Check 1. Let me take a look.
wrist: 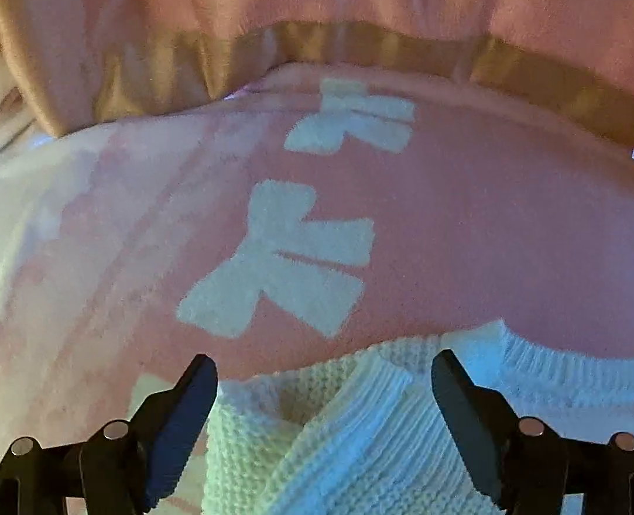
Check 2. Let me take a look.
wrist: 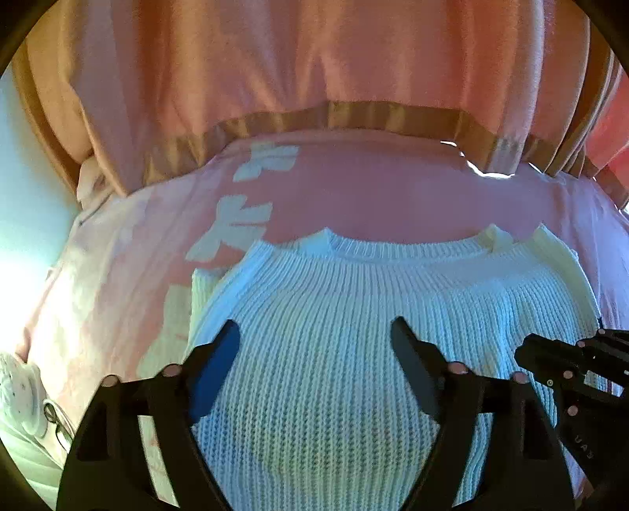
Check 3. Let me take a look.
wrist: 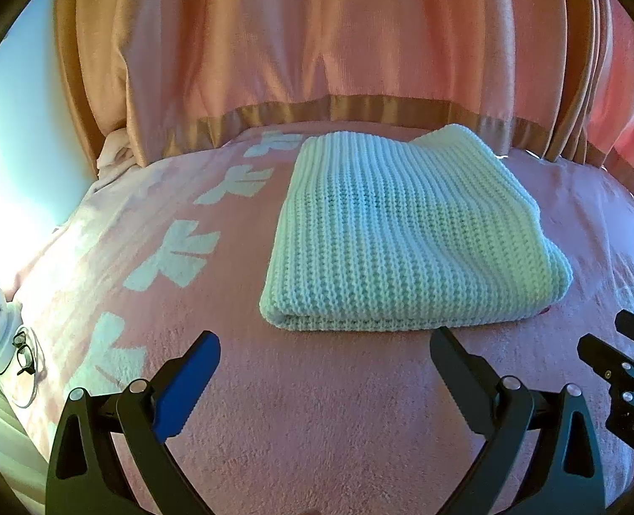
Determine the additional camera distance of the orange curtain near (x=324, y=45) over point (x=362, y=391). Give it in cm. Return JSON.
{"result_cm": 17.7}
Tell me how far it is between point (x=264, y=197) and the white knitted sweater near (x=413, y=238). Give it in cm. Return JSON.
{"result_cm": 19.7}
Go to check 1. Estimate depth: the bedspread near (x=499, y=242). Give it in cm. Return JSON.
{"result_cm": 19.6}
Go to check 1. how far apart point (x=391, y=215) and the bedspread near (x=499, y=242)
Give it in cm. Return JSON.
{"result_cm": 6.8}
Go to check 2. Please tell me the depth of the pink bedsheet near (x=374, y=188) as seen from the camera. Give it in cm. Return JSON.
{"result_cm": 29.1}
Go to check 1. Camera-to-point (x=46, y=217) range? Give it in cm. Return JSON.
{"result_cm": 20.9}
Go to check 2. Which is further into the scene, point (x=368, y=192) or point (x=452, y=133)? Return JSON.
{"result": "point (x=452, y=133)"}
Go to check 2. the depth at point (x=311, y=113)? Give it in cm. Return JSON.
{"result_cm": 32.7}
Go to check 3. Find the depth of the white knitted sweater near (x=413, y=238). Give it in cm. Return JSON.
{"result_cm": 15.4}
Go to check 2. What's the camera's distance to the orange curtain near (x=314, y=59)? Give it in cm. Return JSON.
{"result_cm": 24.3}
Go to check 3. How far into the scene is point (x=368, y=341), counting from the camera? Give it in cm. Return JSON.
{"result_cm": 16.0}
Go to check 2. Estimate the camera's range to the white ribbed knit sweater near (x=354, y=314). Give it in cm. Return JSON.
{"result_cm": 16.8}
